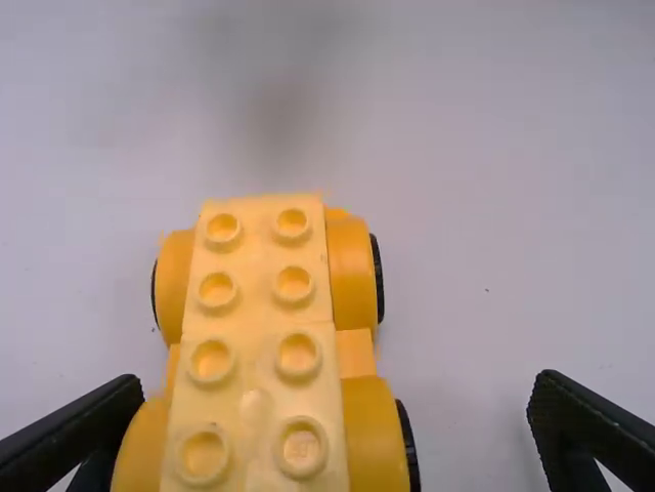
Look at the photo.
Measured from the camera, is the point at (515,214) farther than the point at (598,386)? True or false? True.
Which is farther out, the point at (69,100) or the point at (559,405)? The point at (69,100).
What's the z-distance of the point at (448,119) from the camera? [mm] 185 mm.
The point at (624,50) vs the point at (528,154): how much deeper into the scene is the first? [mm] 45 mm.
